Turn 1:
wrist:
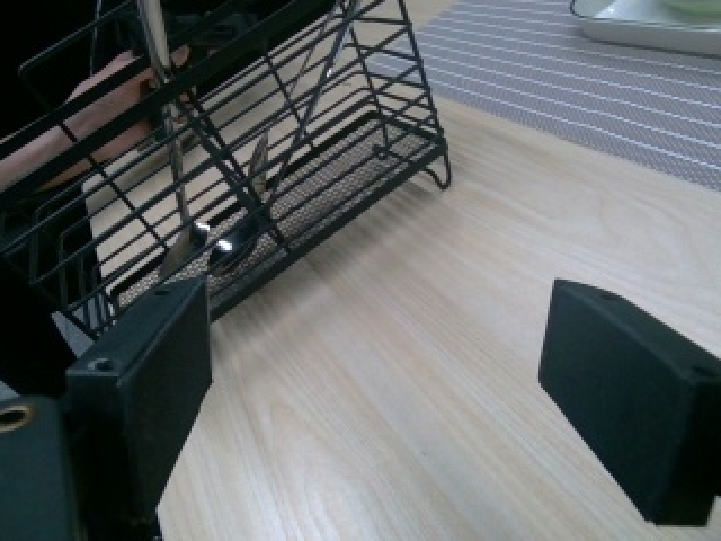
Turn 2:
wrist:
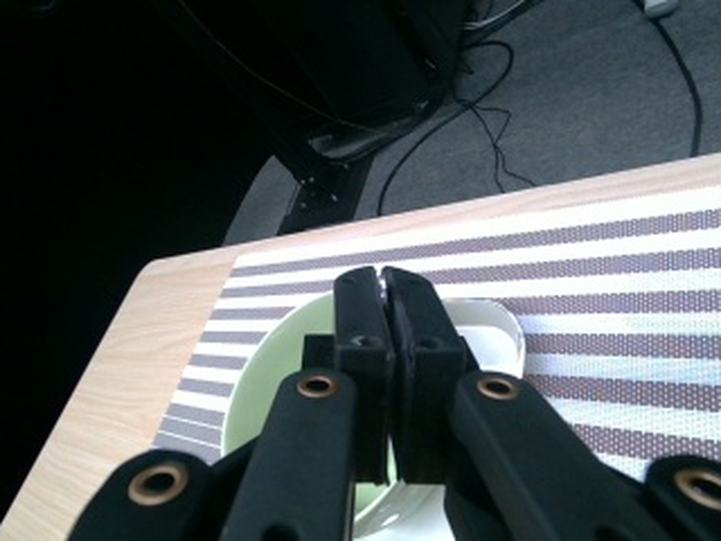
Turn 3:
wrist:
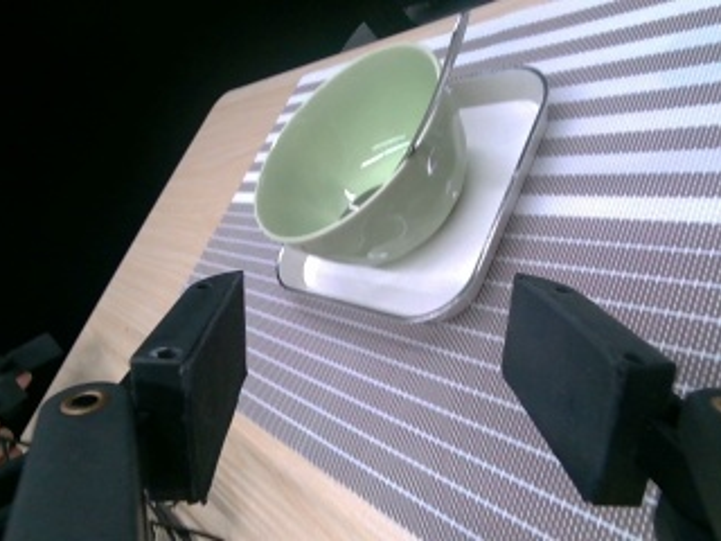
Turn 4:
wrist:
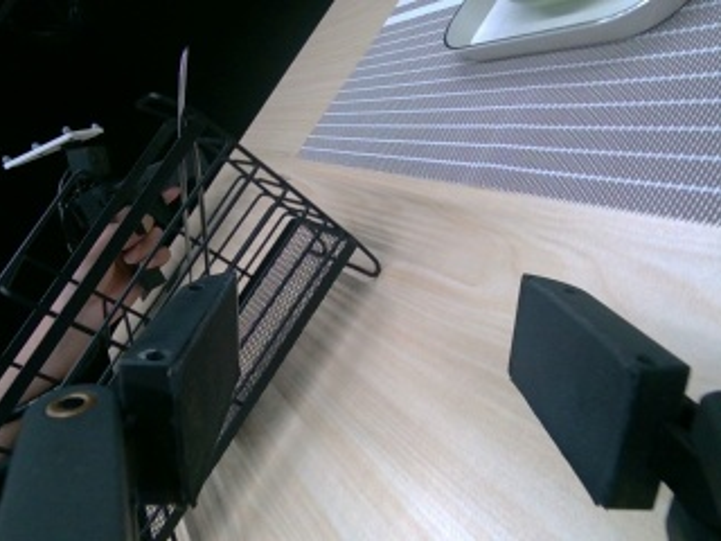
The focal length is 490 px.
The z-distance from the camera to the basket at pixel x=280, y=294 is 334 millimeters.
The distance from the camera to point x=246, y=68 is 1161 millimeters.
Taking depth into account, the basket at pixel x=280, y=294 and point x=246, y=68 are 993 millimeters apart.
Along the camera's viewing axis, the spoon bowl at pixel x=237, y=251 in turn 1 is 259 millimeters out.
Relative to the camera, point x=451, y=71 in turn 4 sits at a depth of 334 millimeters.
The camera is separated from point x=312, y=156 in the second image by 1579 millimeters.
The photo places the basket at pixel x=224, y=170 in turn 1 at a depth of 235 millimeters.
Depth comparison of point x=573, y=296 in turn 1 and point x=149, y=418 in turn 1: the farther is point x=573, y=296 in turn 1.
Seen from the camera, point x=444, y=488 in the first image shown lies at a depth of 176 millimeters.
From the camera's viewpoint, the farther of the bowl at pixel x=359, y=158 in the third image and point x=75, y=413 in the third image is the bowl at pixel x=359, y=158 in the third image.
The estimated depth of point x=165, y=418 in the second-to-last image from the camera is 68 millimeters.
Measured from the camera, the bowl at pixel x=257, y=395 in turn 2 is 264 millimeters away.
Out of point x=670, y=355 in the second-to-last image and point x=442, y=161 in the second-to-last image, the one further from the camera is point x=442, y=161 in the second-to-last image.
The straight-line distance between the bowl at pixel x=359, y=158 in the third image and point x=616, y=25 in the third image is 152 millimeters.
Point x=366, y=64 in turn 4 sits 446 millimeters from the camera.
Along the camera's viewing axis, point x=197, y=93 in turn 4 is 1117 millimeters out.
